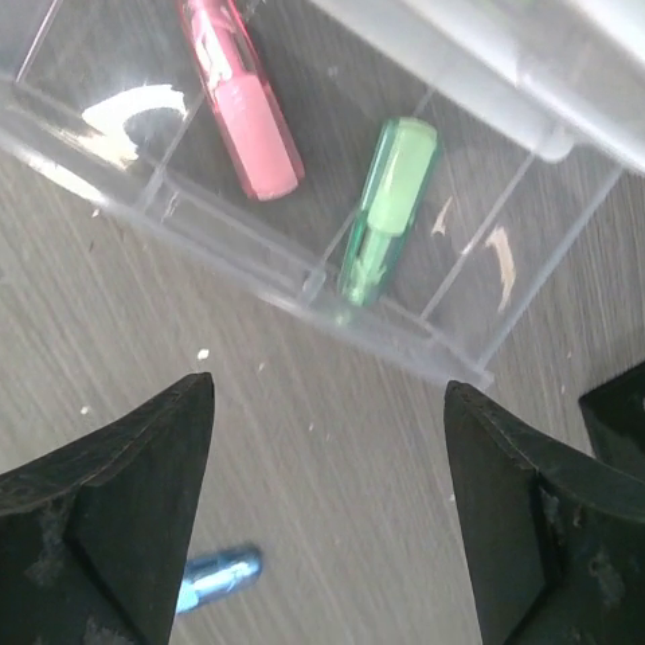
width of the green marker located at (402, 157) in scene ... 2.5cm
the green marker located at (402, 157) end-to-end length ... 8.6cm
